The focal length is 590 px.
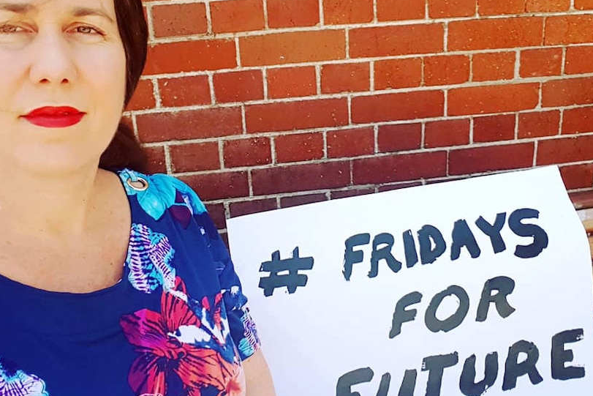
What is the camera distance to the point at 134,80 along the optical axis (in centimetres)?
110

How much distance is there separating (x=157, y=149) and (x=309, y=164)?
0.44 m

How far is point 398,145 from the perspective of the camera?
5.76 ft

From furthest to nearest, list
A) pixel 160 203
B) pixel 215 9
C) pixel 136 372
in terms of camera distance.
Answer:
pixel 215 9
pixel 160 203
pixel 136 372

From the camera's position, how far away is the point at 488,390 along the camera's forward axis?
5.10ft

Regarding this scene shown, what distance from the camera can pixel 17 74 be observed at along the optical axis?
81 cm

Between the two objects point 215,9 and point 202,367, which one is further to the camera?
point 215,9

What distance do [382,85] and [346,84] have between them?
105 mm

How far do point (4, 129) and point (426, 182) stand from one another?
4.17 ft

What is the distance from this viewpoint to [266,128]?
1.69 m

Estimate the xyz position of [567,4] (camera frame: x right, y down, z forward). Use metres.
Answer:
(0.78, -0.55, 1.68)

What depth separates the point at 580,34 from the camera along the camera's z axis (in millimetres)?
1716

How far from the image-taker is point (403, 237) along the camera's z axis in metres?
1.56

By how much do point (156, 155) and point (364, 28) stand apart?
69cm

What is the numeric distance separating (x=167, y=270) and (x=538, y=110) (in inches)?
49.5

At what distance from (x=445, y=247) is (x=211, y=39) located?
33.1 inches

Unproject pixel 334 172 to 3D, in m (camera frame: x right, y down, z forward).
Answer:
(0.11, -0.08, 1.76)

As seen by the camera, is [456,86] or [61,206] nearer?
[61,206]

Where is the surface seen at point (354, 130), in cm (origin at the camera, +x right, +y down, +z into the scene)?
(17, -20, 172)

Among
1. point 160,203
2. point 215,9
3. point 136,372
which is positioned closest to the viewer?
point 136,372

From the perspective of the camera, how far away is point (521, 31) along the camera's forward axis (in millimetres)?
1684

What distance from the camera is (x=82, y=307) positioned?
0.92 metres
